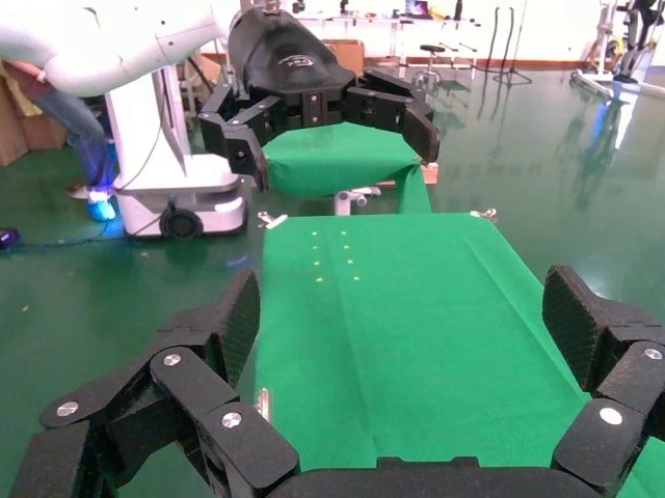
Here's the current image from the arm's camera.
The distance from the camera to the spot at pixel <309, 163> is 1.428 meters.
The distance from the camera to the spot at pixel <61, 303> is 1.626 meters.
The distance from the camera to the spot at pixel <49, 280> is 1.741 meters.
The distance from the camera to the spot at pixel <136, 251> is 1.882 meters.
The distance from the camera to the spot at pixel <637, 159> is 2.618 meters.
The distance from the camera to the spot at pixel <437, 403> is 0.642 meters.
